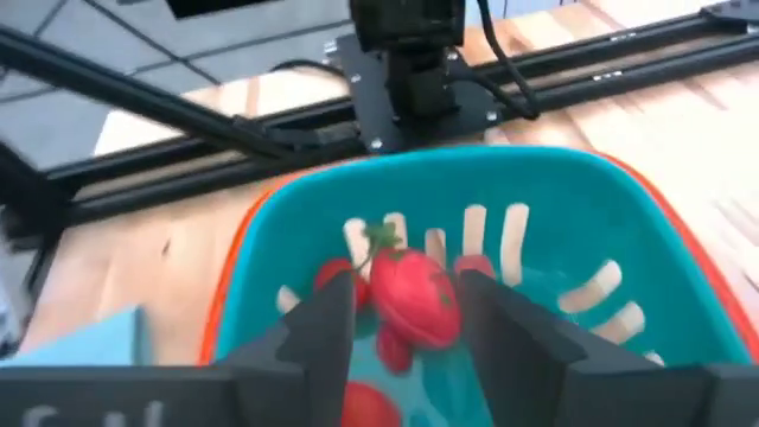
teleop check: sideways distance from claw to the tupperware at (593, 202)?
A) 0.110 m left
B) 0.110 m right

B) 0.110 m right

up or down, end-effector frame, gripper line to the red strawberry at (414, 294), how far
A) 0.068 m up
B) 0.068 m down

B) 0.068 m down

how far away is the tupperware at (593, 202) from the camera in this shot
A) 0.460 m
B) 0.214 m

B) 0.214 m

How much farther forward along the tool axis is the red strawberry at (414, 294) than the fingertips?
A) 0.449 m
B) 0.214 m
C) 0.102 m

C) 0.102 m

